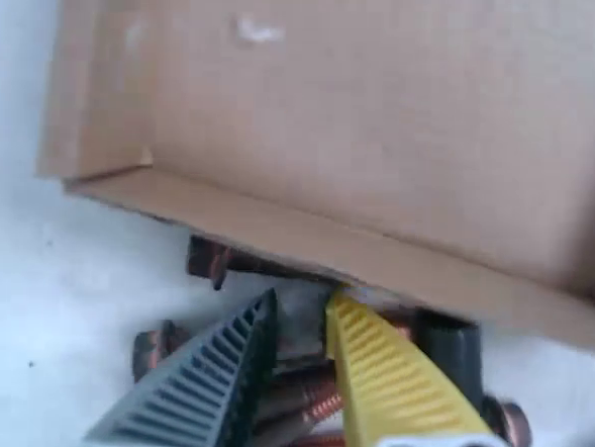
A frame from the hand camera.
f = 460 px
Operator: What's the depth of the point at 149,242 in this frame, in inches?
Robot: 5.2
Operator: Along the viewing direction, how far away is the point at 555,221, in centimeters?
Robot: 14.4
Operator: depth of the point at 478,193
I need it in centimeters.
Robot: 14.2
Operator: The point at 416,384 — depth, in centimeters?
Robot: 9.1
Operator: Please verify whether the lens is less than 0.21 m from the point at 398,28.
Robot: Yes
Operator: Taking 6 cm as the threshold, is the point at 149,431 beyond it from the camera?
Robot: Yes
